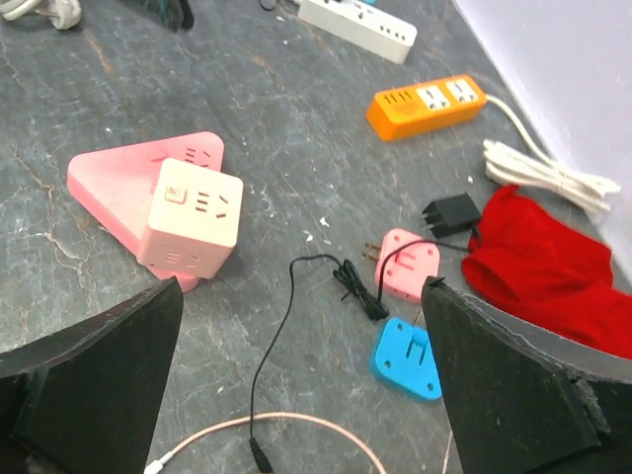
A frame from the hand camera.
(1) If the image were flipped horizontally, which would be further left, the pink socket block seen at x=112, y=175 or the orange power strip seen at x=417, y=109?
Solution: the orange power strip
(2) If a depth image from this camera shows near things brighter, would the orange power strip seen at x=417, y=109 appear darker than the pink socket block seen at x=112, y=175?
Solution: yes
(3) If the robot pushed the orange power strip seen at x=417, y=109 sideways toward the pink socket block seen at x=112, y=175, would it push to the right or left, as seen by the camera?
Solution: left
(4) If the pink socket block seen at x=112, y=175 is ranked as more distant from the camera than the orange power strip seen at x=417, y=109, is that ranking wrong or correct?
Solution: wrong
